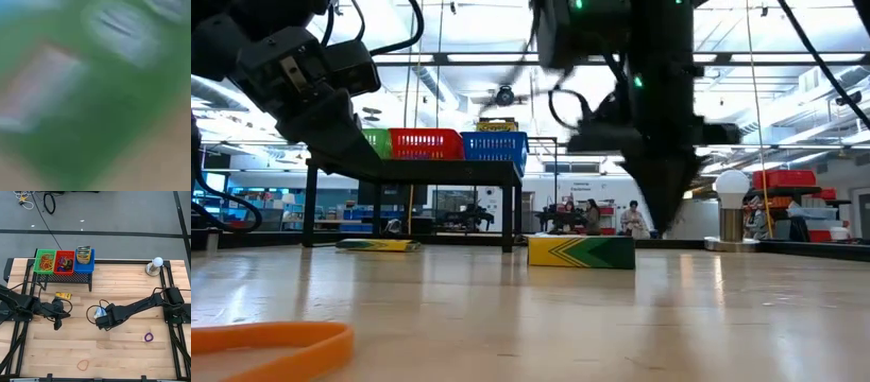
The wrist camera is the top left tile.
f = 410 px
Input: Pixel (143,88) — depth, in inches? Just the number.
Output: 4.5
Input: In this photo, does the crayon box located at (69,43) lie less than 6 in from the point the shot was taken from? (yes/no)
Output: Yes
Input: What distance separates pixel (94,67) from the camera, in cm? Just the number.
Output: 11.2
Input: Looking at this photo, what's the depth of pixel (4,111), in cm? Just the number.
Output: 11.3
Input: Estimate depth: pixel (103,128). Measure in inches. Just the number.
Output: 4.5
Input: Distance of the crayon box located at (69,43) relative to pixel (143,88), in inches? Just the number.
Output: 0.9
